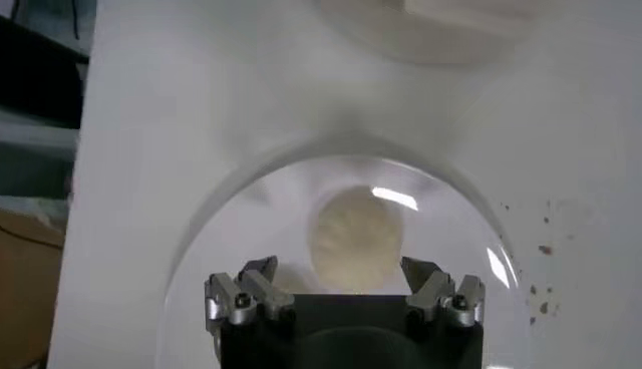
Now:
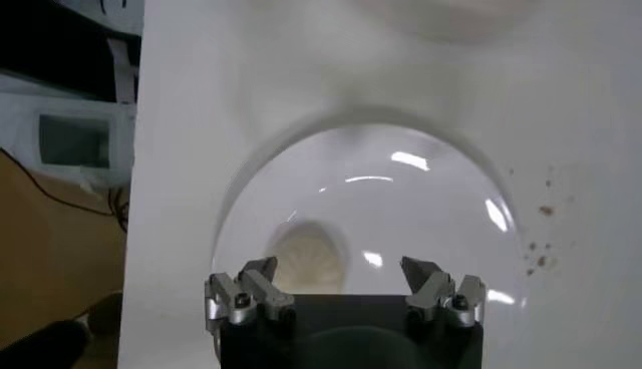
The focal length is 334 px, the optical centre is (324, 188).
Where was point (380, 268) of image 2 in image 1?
hidden
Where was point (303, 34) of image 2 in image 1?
[282, 58]
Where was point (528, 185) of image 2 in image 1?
[525, 222]
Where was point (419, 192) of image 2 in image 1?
[410, 230]
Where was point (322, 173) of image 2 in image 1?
[302, 209]
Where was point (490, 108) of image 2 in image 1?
[481, 140]
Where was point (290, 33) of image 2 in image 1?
[268, 56]
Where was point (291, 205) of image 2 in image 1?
[266, 245]
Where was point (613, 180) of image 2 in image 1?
[611, 217]
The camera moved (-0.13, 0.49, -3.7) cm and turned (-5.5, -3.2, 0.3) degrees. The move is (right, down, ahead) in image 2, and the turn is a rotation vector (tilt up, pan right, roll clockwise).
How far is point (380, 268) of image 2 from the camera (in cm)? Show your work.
In image 1: hidden, so can't triangulate
Depth ≈ 34.3 cm
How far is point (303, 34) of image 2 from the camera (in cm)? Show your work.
In image 1: (282, 58)
Lens distortion: small
Without the rotation = (282, 58) rotated by (5.5, 3.2, -0.3) degrees = (299, 21)
Disparity in y = 21 − 34 = -13 px
Pixels from centre = 21 − 188 = -167 px
Depth = (focal length × move down − pixels from centre × move ahead) / disparity = (334 × 0.49 − (-167) × (-3.7)) / (-13) = (163.66 − 617.9) / (-13) = -454.24 / (-13) = 34.9 cm
